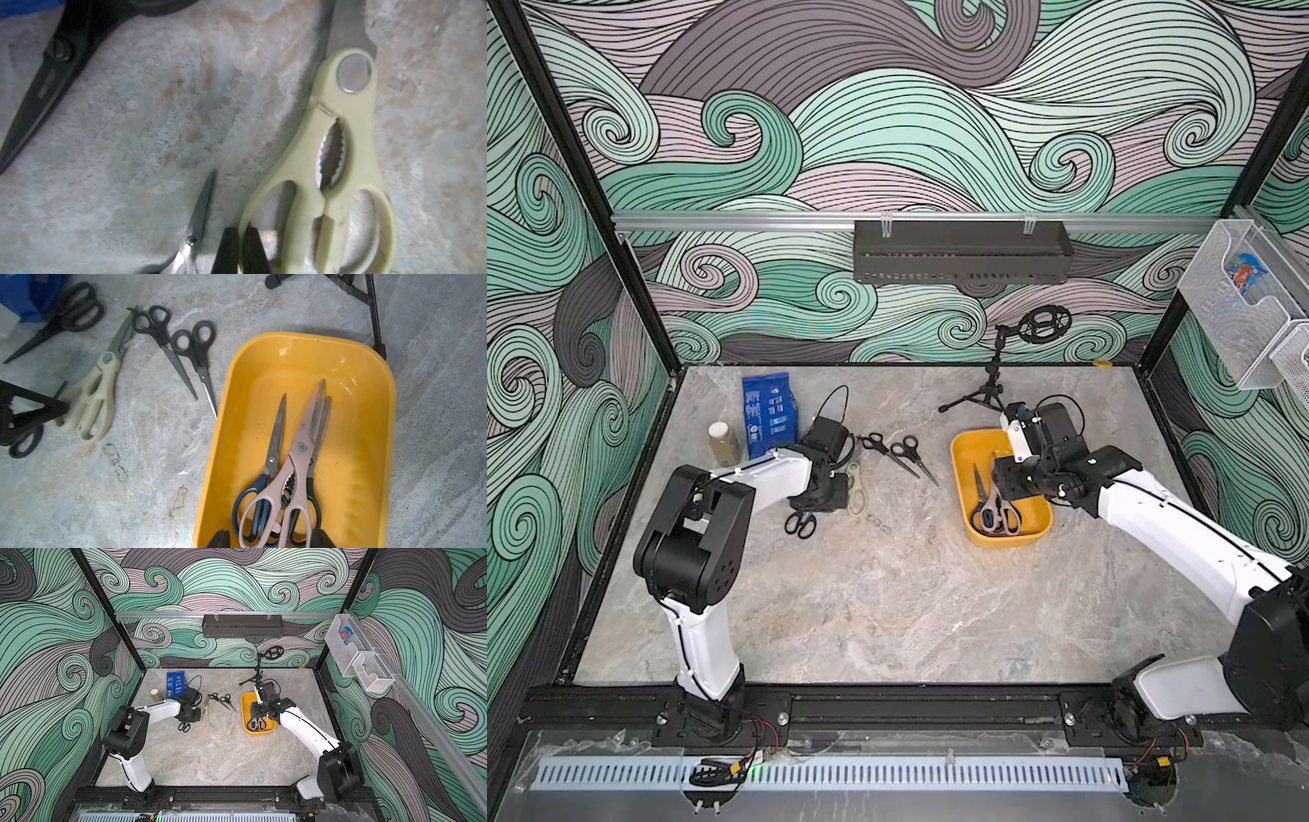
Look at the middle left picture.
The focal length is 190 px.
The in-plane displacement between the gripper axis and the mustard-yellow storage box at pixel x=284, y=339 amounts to two centimetres to the right and eight centimetres up.
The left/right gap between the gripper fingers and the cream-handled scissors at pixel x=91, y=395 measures twenty-five centimetres to the left.
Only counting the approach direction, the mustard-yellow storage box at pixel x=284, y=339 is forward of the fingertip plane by sixteen centimetres.
